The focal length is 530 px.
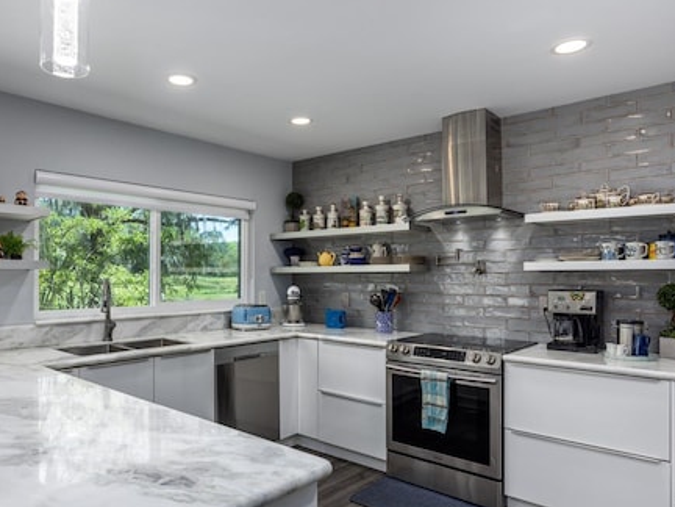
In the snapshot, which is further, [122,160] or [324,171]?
[324,171]

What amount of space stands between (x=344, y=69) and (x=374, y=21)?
21.0 inches

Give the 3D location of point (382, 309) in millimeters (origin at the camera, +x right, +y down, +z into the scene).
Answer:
(319, 416, 3966)

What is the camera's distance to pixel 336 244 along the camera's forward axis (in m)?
4.58

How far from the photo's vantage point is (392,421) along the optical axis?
3.41 m

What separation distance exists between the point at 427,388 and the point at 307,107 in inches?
74.1

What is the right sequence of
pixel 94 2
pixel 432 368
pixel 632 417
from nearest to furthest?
pixel 94 2
pixel 632 417
pixel 432 368

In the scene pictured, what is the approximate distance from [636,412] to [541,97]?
1.81 metres

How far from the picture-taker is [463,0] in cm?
209

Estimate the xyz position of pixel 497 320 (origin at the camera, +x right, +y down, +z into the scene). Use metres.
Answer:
(1.06, 0.45, 3.66)

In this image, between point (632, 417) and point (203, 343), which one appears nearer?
point (632, 417)

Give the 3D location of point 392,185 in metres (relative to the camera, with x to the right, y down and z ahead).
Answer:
(0.43, -0.54, 4.25)

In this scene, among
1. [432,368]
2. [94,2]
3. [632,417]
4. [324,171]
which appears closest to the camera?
[94,2]

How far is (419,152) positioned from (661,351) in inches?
80.6

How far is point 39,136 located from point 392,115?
7.35 ft

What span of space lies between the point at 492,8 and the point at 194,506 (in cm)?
207

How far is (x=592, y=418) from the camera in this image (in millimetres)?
2731

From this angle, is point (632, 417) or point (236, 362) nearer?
point (632, 417)

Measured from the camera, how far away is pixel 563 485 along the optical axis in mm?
2823

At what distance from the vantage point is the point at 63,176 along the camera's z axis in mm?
3162

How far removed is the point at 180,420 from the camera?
59.3 inches

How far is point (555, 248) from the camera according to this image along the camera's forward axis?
11.3 feet

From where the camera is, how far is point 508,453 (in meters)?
2.99
